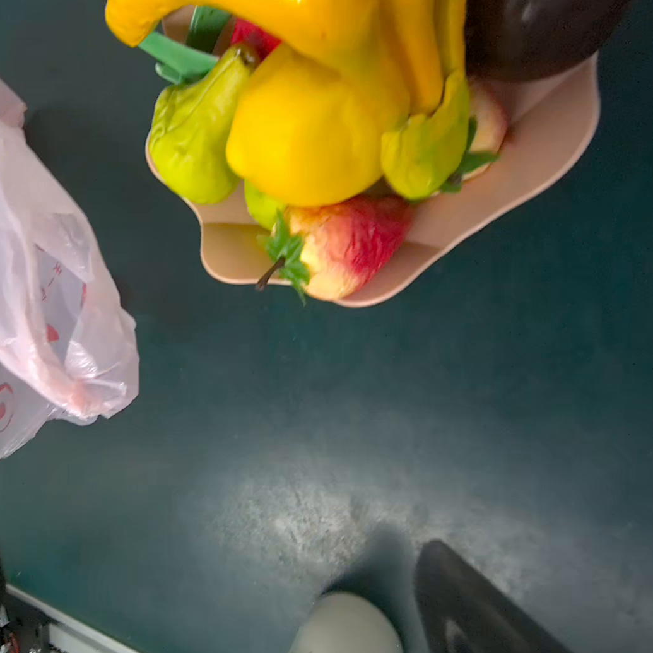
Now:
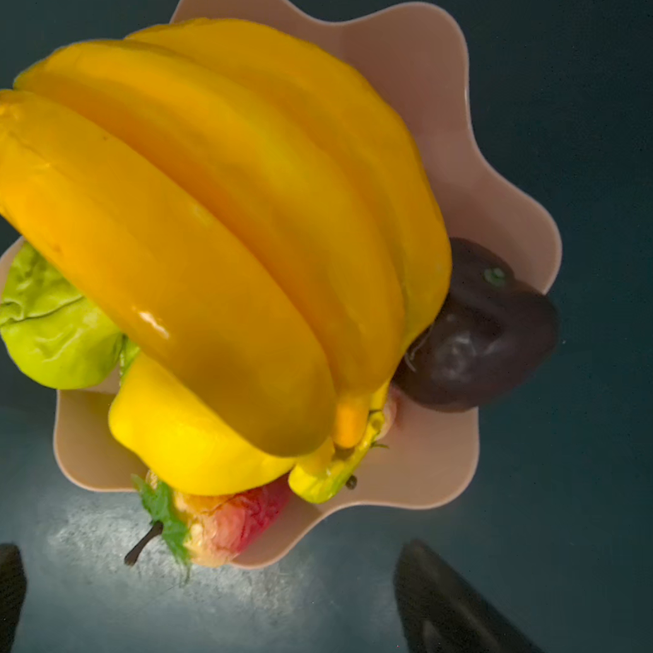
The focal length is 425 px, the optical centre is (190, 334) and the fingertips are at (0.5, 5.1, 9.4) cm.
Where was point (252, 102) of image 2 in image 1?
out of view
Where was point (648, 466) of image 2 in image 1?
out of view
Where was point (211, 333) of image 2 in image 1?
out of view
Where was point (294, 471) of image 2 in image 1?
[381, 142]
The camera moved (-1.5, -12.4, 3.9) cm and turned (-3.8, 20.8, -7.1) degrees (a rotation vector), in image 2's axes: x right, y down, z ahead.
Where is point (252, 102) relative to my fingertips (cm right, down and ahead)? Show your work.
Match in image 1: out of view, so can't triangulate
Depth by eye ≈ 10.8 cm
Right of the camera ≈ 1.6 cm
Down from the camera ≈ -5.5 cm
From the fingertips = (right, down, depth) - fingertips = (1.6, -5.5, 10.8) - (0.5, 5.1, 9.4) = (1.1, -10.6, 1.4) cm
Between the fingers? no
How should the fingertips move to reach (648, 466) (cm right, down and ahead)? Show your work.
Match in image 1: out of view, so can't triangulate
Depth by eye ≈ 21.4 cm
Right of the camera ≈ 23.1 cm
Down from the camera ≈ 6.2 cm
From the fingertips = (right, down, depth) - fingertips = (23.1, 6.2, 21.4) - (0.5, 5.1, 9.4) = (22.6, 1.1, 12.0) cm
Between the fingers? no
